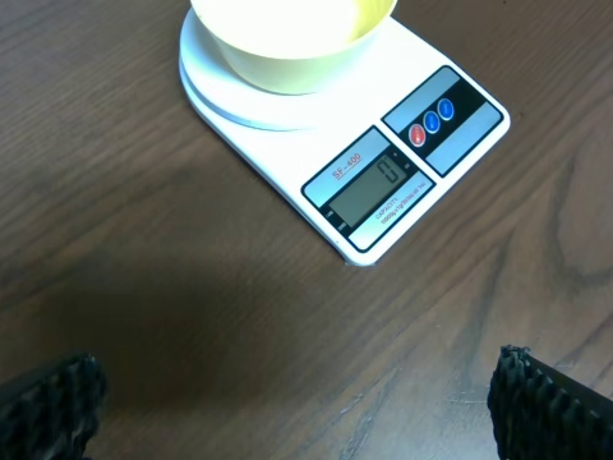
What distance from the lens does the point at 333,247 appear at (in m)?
0.259

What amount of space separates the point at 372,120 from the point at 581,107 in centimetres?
16.0

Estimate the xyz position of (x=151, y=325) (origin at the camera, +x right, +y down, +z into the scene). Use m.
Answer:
(-0.091, 0.056, 0.241)

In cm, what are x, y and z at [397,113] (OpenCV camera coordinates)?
(6.0, -7.7, 27.3)

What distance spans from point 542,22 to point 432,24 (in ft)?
0.290

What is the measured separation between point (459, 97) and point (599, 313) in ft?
0.523

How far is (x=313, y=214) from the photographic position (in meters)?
0.248

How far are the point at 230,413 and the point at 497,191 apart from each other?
215 mm

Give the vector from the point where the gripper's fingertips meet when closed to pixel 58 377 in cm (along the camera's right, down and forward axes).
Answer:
(-4.5, -0.6, -1.8)

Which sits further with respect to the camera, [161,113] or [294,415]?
[161,113]

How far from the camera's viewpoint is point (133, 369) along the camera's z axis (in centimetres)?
23.2

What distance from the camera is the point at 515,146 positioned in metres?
0.288

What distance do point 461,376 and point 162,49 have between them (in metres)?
0.311

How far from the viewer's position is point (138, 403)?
0.740ft

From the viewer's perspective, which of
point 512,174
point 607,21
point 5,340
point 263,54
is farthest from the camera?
point 607,21

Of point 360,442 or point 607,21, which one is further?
point 607,21

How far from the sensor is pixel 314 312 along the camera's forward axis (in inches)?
9.63

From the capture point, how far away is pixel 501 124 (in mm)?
277

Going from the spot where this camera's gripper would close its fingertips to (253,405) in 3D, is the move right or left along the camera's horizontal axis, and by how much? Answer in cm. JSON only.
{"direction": "left", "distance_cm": 2.7}

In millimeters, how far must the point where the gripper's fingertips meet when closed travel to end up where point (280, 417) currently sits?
145

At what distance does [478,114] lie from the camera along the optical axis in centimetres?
27.7

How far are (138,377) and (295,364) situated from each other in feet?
0.291

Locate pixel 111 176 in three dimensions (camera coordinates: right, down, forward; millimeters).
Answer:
(-132, -36, 278)

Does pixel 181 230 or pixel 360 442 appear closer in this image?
pixel 360 442

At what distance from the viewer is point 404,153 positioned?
0.264 meters

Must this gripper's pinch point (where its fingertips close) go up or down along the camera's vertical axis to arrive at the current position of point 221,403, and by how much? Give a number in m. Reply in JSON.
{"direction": "down", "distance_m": 0.061}

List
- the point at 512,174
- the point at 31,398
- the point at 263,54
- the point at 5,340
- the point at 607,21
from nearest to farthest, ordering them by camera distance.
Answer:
the point at 31,398, the point at 263,54, the point at 5,340, the point at 512,174, the point at 607,21
